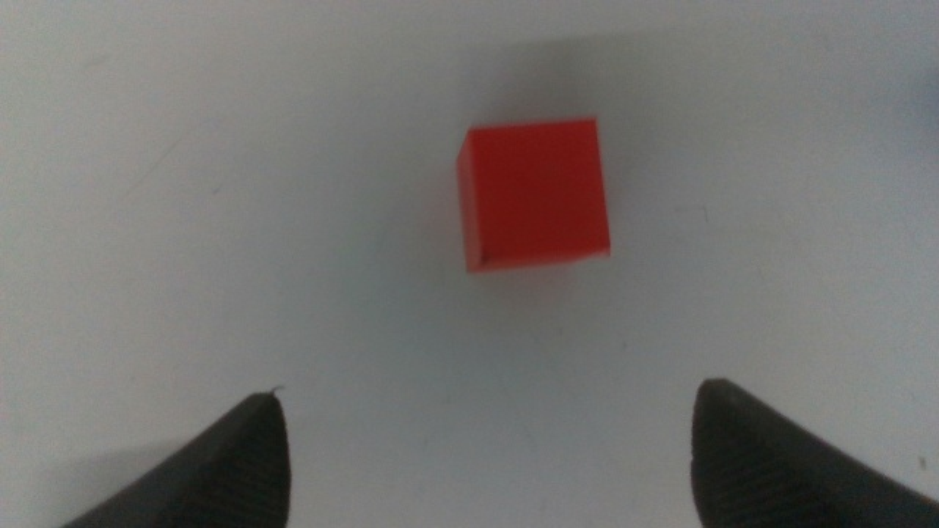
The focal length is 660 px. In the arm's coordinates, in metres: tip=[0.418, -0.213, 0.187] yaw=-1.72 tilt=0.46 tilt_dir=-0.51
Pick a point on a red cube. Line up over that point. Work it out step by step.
Red cube: pixel (533, 204)
Spot straight below the gripper: (415, 362)
Error right in the image ≈ 0.041 m
Error up in the image ≈ 0.061 m
Image right, in the arm's axes = (cos(yaw), sin(yaw)) = (cos(-1.72), sin(-1.72)) = (-0.149, -0.989)
Image up, in the arm's axes = (-sin(yaw), cos(yaw)) = (0.989, -0.149)
Move = error right × image right + error up × image up = 0.041 × (-0.149, -0.989) + 0.061 × (0.989, -0.149) = (0.054, -0.050) m
Target = tip + move = (0.418, -0.213) + (0.054, -0.050) = (0.472, -0.263) m
Length of the move = √(0.054² + (-0.050)²) = 0.074 m
Lined up already (within 0.02 m)? 0.074 ≥ 0.02, so no
